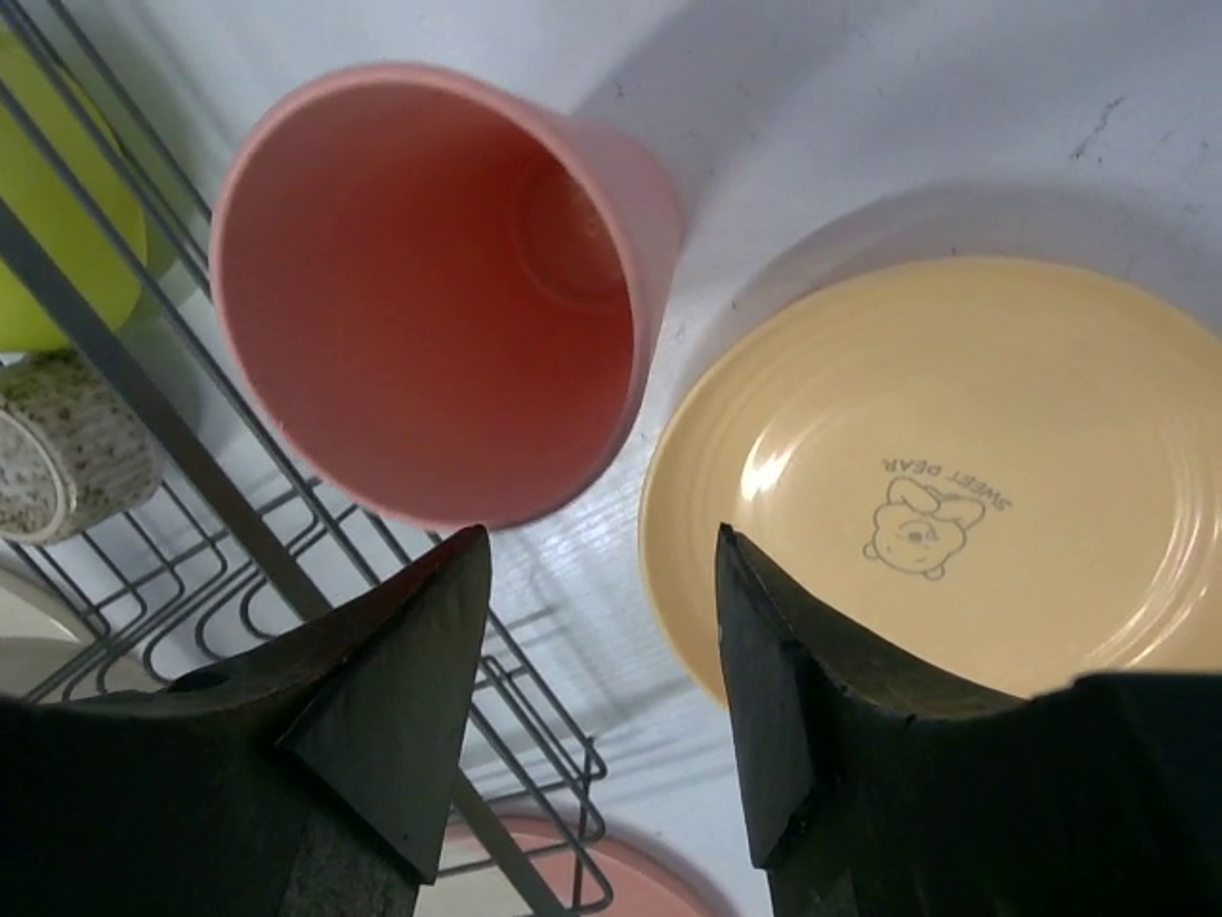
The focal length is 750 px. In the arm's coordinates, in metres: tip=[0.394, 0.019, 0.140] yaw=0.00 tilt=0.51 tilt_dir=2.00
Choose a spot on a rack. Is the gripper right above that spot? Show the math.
Rack: pixel (193, 577)
Where the gripper would land: (685, 388)
Gap right in the picture ≈ -0.234 m
Gap up in the picture ≈ -0.116 m
Picture right, in the arm's axes = (cos(yaw), sin(yaw)) = (cos(0.00), sin(0.00)) = (1.000, 0.000)
Picture up, in the arm's axes = (-sin(yaw), cos(yaw)) = (0.000, 1.000)
Move = gap right × picture right + gap up × picture up = -0.234 × (1.000, 0.000) + (-0.116) × (0.000, 1.000) = (-0.234, -0.116) m
Target = tip + move = (0.394, 0.019) + (-0.234, -0.116) = (0.160, -0.097) m
Distance to move = √((-0.234)² + (-0.116)²) = 0.261 m
Lined up (within 0.02 m)? 0.261 ≥ 0.02, so no
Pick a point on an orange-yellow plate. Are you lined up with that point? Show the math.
Orange-yellow plate: pixel (969, 444)
Where the gripper would land: (685, 388)
Gap right in the picture ≈ 0.092 m
Gap up in the picture ≈ -0.021 m
Picture right, in the arm's axes = (cos(yaw), sin(yaw)) = (cos(0.00), sin(0.00)) = (1.000, 0.000)
Picture up, in the arm's axes = (-sin(yaw), cos(yaw)) = (0.000, 1.000)
Move = gap right × picture right + gap up × picture up = 0.092 × (1.000, 0.000) + (-0.021) × (0.000, 1.000) = (0.092, -0.021) m
Target = tip + move = (0.394, 0.019) + (0.092, -0.021) = (0.486, -0.002) m
Distance to move = √(0.092² + (-0.021)²) = 0.094 m
Lined up (within 0.02 m)? 0.094 ≥ 0.02, so no
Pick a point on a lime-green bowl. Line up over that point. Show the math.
Lime-green bowl: pixel (41, 199)
Where the gripper would land: (685, 388)
Gap right in the picture ≈ -0.195 m
Gap up in the picture ≈ 0.058 m
Picture right, in the arm's axes = (cos(yaw), sin(yaw)) = (cos(0.00), sin(0.00)) = (1.000, 0.000)
Picture up, in the arm's axes = (-sin(yaw), cos(yaw)) = (0.000, 1.000)
Move = gap right × picture right + gap up × picture up = -0.195 × (1.000, 0.000) + 0.058 × (0.000, 1.000) = (-0.195, 0.058) m
Target = tip + move = (0.394, 0.019) + (-0.195, 0.058) = (0.199, 0.077) m
Distance to move = √((-0.195)² + 0.058²) = 0.203 m
Already lined up (within 0.02 m)? 0.203 ≥ 0.02, so no
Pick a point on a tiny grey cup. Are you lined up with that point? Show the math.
Tiny grey cup: pixel (83, 463)
Where the gripper would land: (685, 388)
Gap right in the picture ≈ -0.215 m
Gap up in the picture ≈ -0.033 m
Picture right, in the arm's axes = (cos(yaw), sin(yaw)) = (cos(0.00), sin(0.00)) = (1.000, 0.000)
Picture up, in the arm's axes = (-sin(yaw), cos(yaw)) = (0.000, 1.000)
Move = gap right × picture right + gap up × picture up = -0.215 × (1.000, 0.000) + (-0.033) × (0.000, 1.000) = (-0.215, -0.033) m
Target = tip + move = (0.394, 0.019) + (-0.215, -0.033) = (0.179, -0.014) m
Distance to move = √((-0.215)² + (-0.033)²) = 0.218 m
Lined up (within 0.02 m)? 0.218 ≥ 0.02, so no
